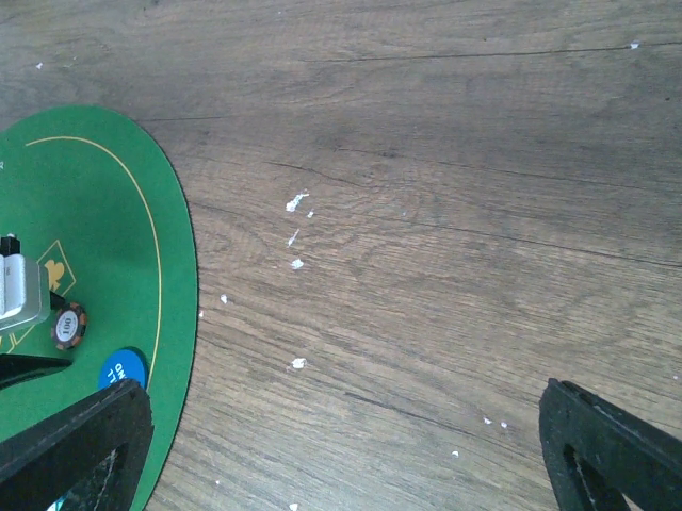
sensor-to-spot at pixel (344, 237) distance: 27.9 cm
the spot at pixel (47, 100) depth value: 46.3 cm
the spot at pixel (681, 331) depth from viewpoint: 19.7 cm
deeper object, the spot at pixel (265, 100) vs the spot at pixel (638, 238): the spot at pixel (265, 100)
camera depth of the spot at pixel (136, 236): 35.4 cm
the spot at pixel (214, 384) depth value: 29.2 cm
